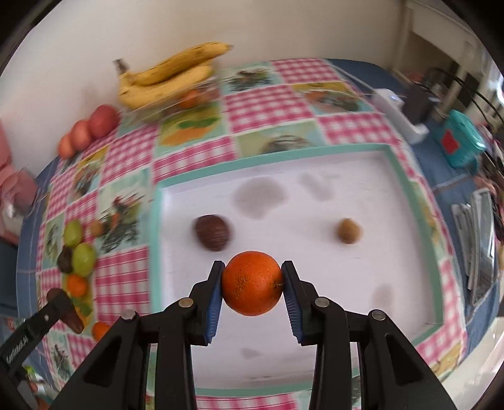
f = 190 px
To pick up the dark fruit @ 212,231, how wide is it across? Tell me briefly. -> Around 1.2 inches, I'd say.
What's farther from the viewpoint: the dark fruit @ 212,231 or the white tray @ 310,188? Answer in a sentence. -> That's the white tray.
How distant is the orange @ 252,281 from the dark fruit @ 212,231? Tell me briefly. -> Just about 3.5 inches.
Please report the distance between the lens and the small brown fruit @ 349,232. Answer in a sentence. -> The small brown fruit @ 349,232 sits about 6.5 inches away.
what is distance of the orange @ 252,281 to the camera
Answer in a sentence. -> That's 3.9 inches.
